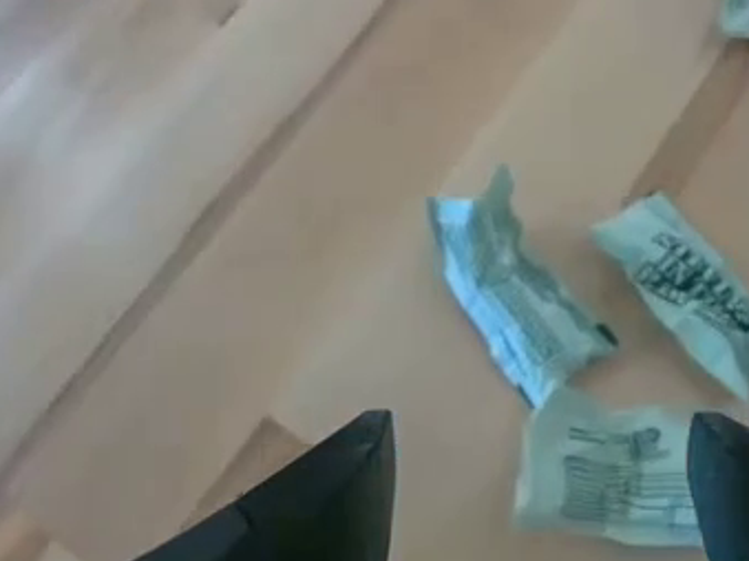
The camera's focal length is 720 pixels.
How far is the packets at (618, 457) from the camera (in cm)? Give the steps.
Real span ~ 3.1 cm
Edges: (603, 538), (628, 408)
Apparent span = sqrt((628 - 603)**2 + (538 - 408)**2) = 132 px
Distance = focal length * real span / apparent span = 720 * 3.1 / 132 = 16.9 cm
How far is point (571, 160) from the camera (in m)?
0.193
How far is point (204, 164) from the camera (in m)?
0.201
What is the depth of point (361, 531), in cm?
8.5
